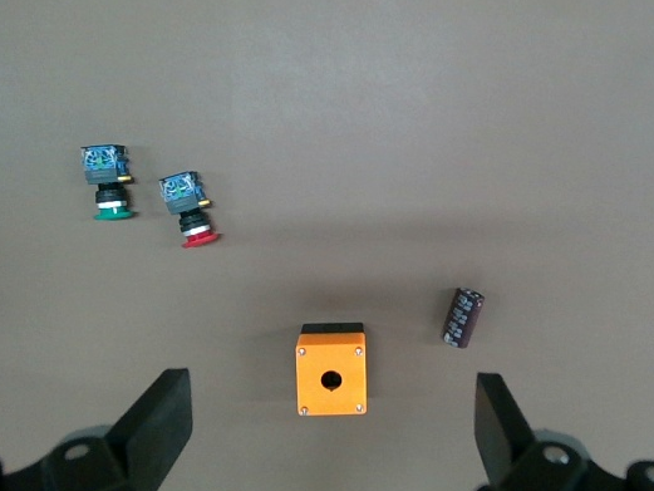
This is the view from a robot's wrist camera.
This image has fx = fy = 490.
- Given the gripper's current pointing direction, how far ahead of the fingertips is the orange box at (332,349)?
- 327 mm
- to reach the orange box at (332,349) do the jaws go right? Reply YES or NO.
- NO
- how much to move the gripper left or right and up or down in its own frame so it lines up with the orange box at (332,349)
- left by 25 mm, then down by 126 mm
